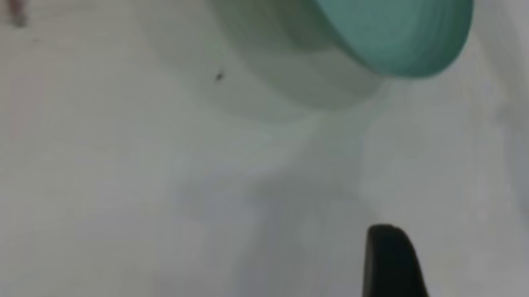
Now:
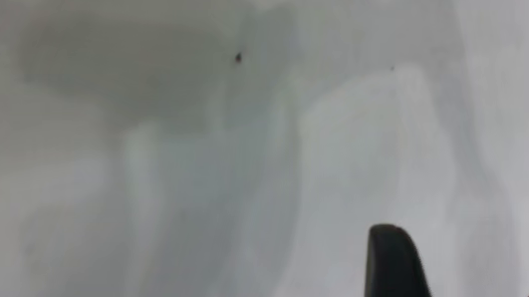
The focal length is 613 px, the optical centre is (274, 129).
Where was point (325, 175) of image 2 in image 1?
[323, 162]
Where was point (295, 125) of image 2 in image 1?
[288, 124]
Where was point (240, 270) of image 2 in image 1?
[253, 236]
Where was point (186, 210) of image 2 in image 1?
[199, 188]
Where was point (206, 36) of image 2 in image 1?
[199, 62]
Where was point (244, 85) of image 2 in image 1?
[236, 96]
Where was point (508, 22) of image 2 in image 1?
[501, 28]
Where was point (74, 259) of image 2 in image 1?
[114, 221]
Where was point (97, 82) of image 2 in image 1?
[118, 99]
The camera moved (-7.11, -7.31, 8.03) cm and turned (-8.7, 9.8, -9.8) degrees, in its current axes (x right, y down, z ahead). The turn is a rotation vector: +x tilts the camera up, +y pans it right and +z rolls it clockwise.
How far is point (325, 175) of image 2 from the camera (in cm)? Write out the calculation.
Match in image 1: (323, 162)
Lens distortion: small
With the camera's turn undone = (323, 162) rotated by (8.7, -9.8, 9.8) degrees = (220, 68)
Shift in y = 68 - 175 = -107 px
Pixels from centre = 68 - 129 = -61 px
Depth = (focal length × move down - pixels from centre × move ahead) / shift = (613 × (-7.31) - (-61) × 8.03) / (-107) = (-4481.03 - (-489.83)) / (-107) = -3991.2 / (-107) = 37.3 cm
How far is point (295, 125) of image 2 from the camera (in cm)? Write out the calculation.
Match in image 1: (288, 124)
Lens distortion: small
With the camera's turn undone = (288, 124) rotated by (8.7, -9.8, 9.8) degrees = (191, 23)
Shift in x = 191 - 295 = -104 px
Pixels from centre = 191 - 274 = -83 px
Depth = (focal length × move right - pixels from centre × move ahead) / shift = (613 × (-7.11) - (-83) × 8.03) / (-104) = (-4358.43 - (-666.49)) / (-104) = -3691.94 / (-104) = 35.5 cm
